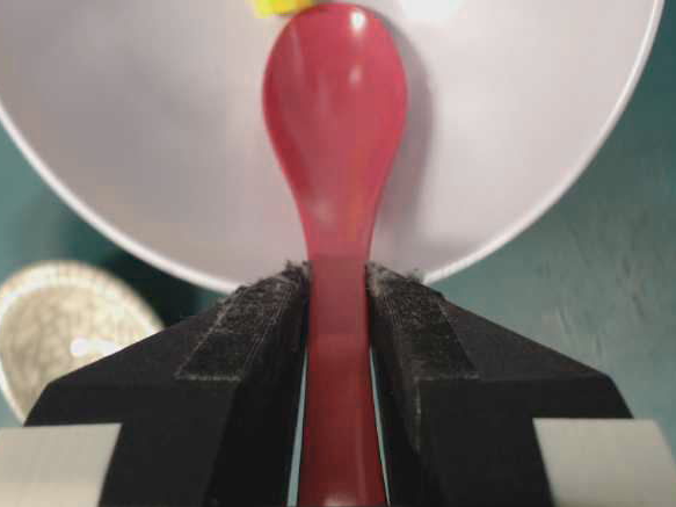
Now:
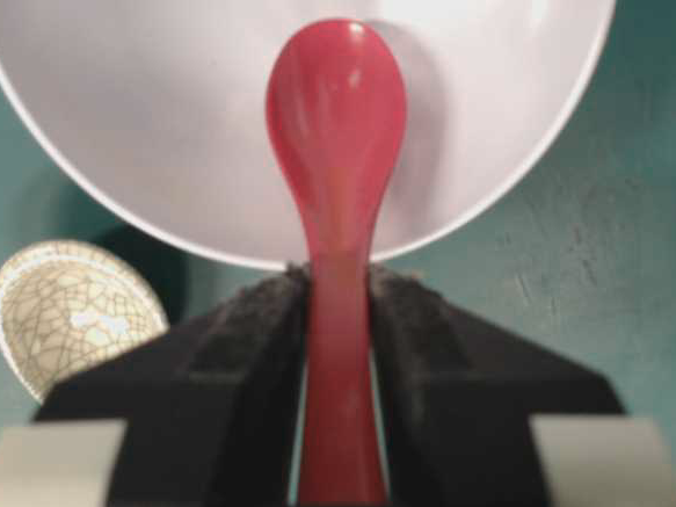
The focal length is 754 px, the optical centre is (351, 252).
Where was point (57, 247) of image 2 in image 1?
[57, 269]
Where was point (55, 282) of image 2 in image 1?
[55, 308]
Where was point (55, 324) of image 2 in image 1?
[56, 352]
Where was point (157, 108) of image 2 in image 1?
[160, 119]
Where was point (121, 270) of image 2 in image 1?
[124, 296]
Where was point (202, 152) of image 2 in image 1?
[208, 167]
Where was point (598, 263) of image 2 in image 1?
[649, 298]
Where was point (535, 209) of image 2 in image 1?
[577, 236]
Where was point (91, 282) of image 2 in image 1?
[93, 308]
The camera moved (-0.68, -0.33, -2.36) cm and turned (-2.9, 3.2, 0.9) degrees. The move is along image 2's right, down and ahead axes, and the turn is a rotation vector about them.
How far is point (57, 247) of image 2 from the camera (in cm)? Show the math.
Same point in image 1: (57, 269)
Lens distortion: small
With the camera's turn undone = (57, 269) rotated by (2.9, -3.2, -0.9) degrees = (7, 236)
Parallax in x = 7 − 57 = -50 px
Pixels from centre = 7 − 351 = -344 px
Depth = (focal length × move right − pixels from centre × move ahead) ÷ parallax = (754 × (-0.68) − (-344) × (-2.36)) ÷ (-50) = (-512.72 − 811.84) ÷ (-50) = -1324.56 ÷ (-50) = 26.5 cm
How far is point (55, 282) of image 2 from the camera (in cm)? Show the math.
Same point in image 1: (55, 308)
Lens distortion: small
With the camera's turn undone = (55, 308) rotated by (2.9, -3.2, -0.9) degrees = (7, 276)
Parallax in x = 7 − 55 = -48 px
Pixels from centre = 7 − 351 = -344 px
Depth = (focal length × move right − pixels from centre × move ahead) ÷ parallax = (754 × (-0.68) − (-344) × (-2.36)) ÷ (-48) = (-512.72 − 811.84) ÷ (-48) = -1324.56 ÷ (-48) = 27.6 cm
